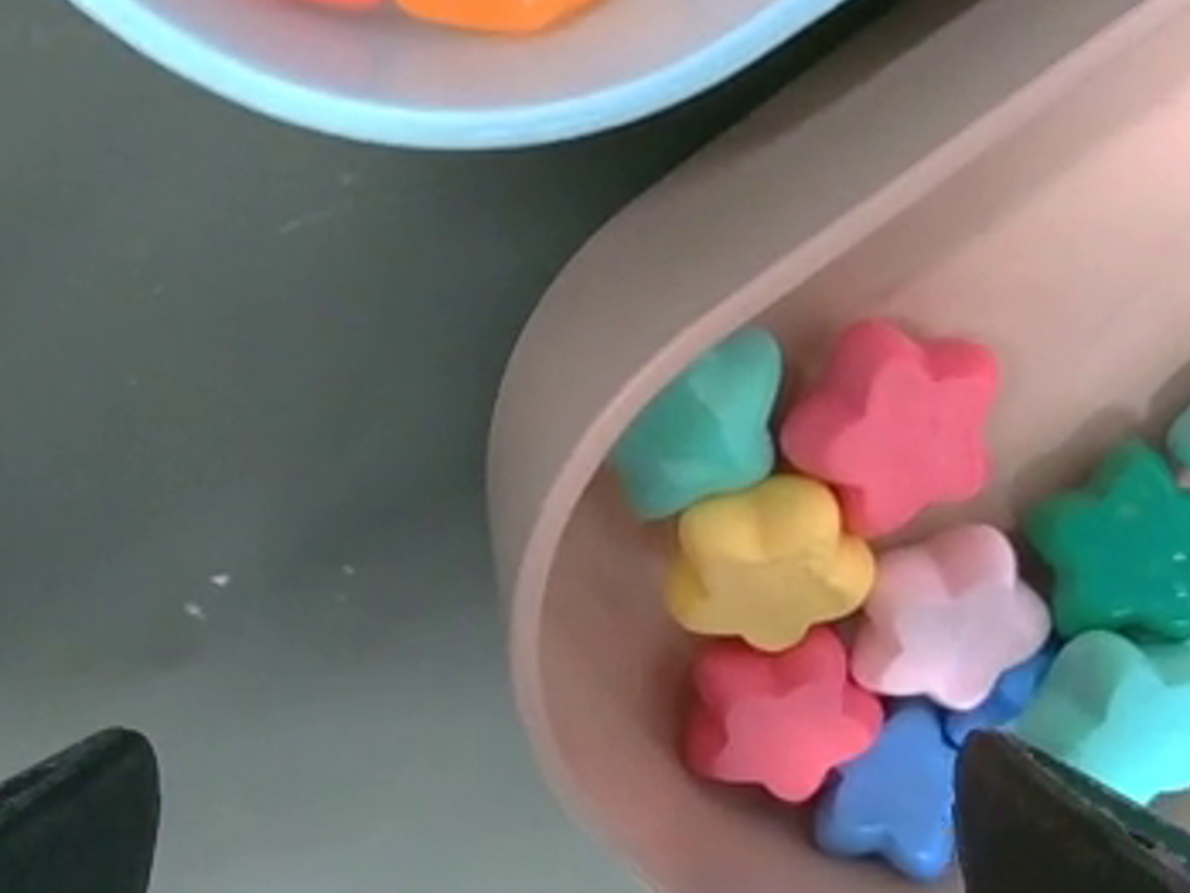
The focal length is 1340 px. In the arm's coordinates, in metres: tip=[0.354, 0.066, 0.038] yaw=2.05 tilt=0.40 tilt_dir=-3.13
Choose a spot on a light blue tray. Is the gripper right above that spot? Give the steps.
Light blue tray: pixel (519, 69)
Spot straight below the gripper: (553, 754)
Error right in the image ≈ -0.005 m
Error up in the image ≈ 0.073 m
Image right, in the arm's axes = (cos(yaw), sin(yaw)) = (cos(2.05), sin(2.05)) = (-0.461, 0.887)
Image up, in the arm's axes = (-sin(yaw), cos(yaw)) = (-0.887, -0.461)
Move = error right × image right + error up × image up = -0.005 × (-0.461, 0.887) + 0.073 × (-0.887, -0.461) = (-0.062, -0.038) m
New position = tip + move = (0.354, 0.066) + (-0.062, -0.038) = (0.292, 0.028) m
Distance to move = √((-0.062)² + (-0.038)²) = 0.073 m
Lined up (within 0.02 m)? 0.073 ≥ 0.02, so no
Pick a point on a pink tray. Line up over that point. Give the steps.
Pink tray: pixel (601, 253)
Spot straight below the gripper: (553, 754)
Error right in the image ≈ 0.007 m
Error up in the image ≈ 0.053 m
Image right, in the arm's axes = (cos(yaw), sin(yaw)) = (cos(2.05), sin(2.05)) = (-0.461, 0.887)
Image up, in the arm's axes = (-sin(yaw), cos(yaw)) = (-0.887, -0.461)
Move = error right × image right + error up × image up = 0.007 × (-0.461, 0.887) + 0.053 × (-0.887, -0.461) = (-0.050, -0.018) m
New position = tip + move = (0.354, 0.066) + (-0.050, -0.018) = (0.304, 0.048) m
Distance to move = √((-0.050)² + (-0.018)²) = 0.053 m
Lined up before moving (within 0.02 m)? 0.053 ≥ 0.02, so no
